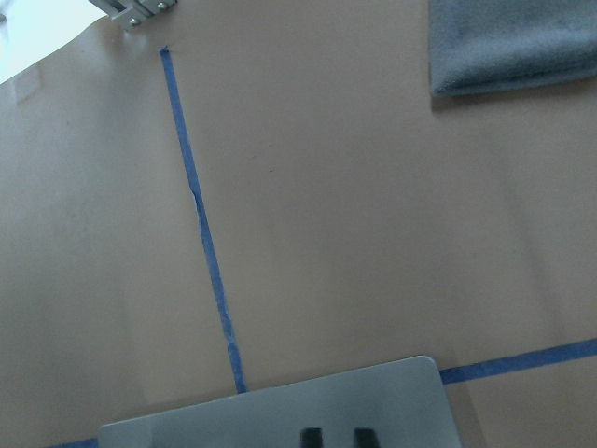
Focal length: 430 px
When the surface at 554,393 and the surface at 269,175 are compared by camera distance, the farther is the surface at 269,175.
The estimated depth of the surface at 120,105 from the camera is 42.8 cm.
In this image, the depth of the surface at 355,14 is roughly 34.8 cm.
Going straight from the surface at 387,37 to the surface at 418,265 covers 17.8 cm.
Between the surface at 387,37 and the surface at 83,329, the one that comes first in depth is the surface at 387,37.
